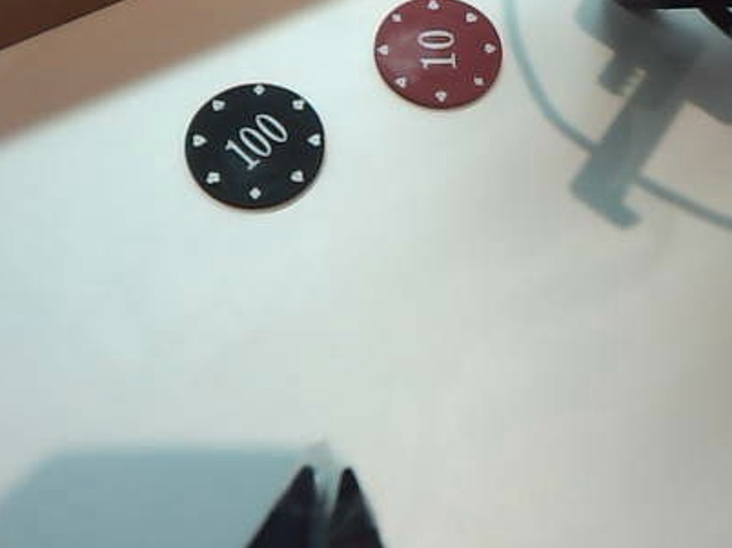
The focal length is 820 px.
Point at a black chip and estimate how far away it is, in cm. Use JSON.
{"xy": [252, 146], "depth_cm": 23.0}
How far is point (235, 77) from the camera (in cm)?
24.1
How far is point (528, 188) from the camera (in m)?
0.231
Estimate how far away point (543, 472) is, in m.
0.199
